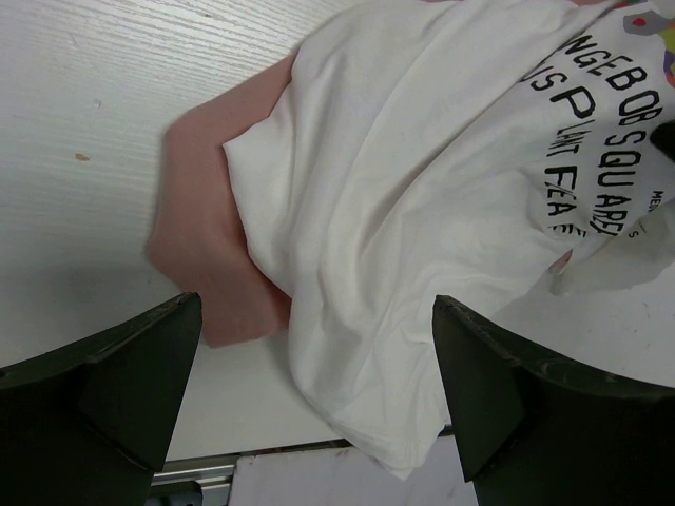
The pink t-shirt at x=211, y=242 lies at a distance from the white t-shirt at x=422, y=190 of about 13.0cm.
The point at x=489, y=330 lies at a distance from the point at x=592, y=489 of about 4.6cm.
The point at x=430, y=365 lies at a distance from the point at x=263, y=359 of about 15.5cm.
The point at x=132, y=325 lies at a distance from the point at x=188, y=247 of about 13.9cm.
The estimated depth of the white t-shirt at x=422, y=190 from the camera is 24.9cm.
By my estimate, the pink t-shirt at x=211, y=242 is 24.6cm from the camera.
The point at x=188, y=247 sits 24.3cm from the camera.
